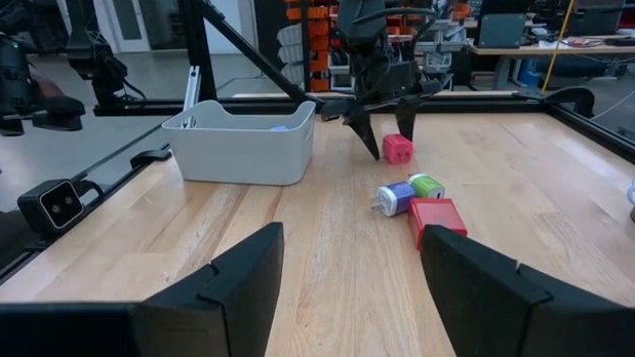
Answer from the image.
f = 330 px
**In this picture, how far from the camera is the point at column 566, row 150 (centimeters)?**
54.4 centimetres

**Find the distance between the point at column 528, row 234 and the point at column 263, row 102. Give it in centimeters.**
65.3 centimetres

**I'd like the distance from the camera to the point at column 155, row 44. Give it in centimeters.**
474.1 centimetres

